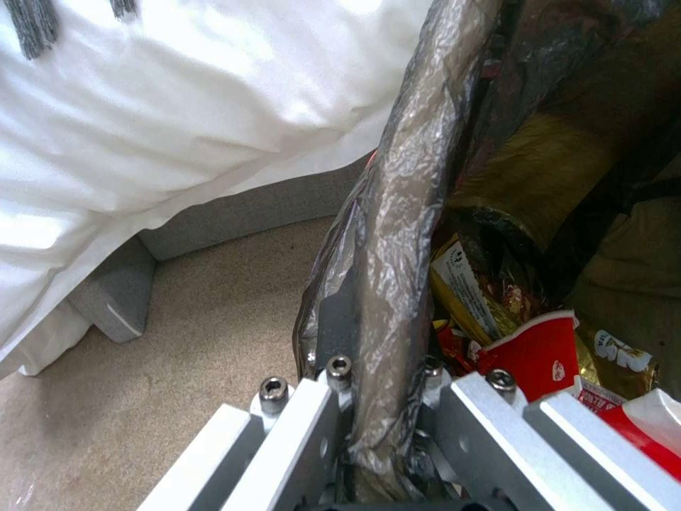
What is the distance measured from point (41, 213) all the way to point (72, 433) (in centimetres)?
32.8

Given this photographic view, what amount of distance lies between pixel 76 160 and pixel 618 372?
1.771ft

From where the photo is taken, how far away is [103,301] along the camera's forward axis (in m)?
0.587

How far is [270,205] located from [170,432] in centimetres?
34.0

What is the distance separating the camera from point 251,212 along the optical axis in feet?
2.236

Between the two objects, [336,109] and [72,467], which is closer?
[336,109]

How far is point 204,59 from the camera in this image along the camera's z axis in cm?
33.2

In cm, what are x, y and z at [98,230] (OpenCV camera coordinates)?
(-33.0, -2.9, 47.0)

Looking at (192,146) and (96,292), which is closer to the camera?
(192,146)

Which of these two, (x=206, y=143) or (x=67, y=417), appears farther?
(x=67, y=417)

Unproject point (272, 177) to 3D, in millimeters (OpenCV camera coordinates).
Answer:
(-88, -80, 456)

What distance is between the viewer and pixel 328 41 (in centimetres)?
33.0

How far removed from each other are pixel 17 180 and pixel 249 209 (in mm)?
348

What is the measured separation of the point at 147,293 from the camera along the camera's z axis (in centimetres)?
69.0

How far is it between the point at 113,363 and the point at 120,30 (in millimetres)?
493

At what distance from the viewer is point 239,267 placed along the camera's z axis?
677 mm

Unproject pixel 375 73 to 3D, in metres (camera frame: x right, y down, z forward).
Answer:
(0.037, -0.141, 0.351)

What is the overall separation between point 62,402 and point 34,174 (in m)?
0.390

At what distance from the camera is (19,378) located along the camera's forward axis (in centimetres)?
67.4

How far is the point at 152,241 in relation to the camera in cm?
70.7

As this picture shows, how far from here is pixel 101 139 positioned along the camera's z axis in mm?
371
